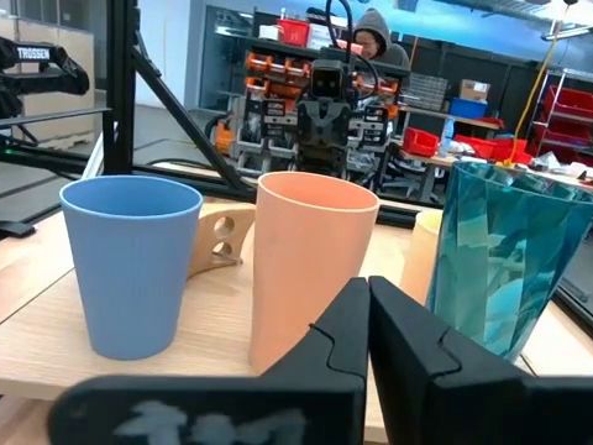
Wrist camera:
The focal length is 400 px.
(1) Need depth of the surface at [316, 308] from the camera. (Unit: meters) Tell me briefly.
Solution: Maybe 0.242 metres.
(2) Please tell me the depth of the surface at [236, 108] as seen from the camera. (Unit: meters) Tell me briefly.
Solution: The surface at [236, 108] sits about 2.439 metres away.
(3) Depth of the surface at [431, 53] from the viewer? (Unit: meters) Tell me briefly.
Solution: Estimated at 4.005 metres.
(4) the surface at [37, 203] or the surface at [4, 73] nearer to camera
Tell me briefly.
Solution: The surface at [4, 73] is closer.
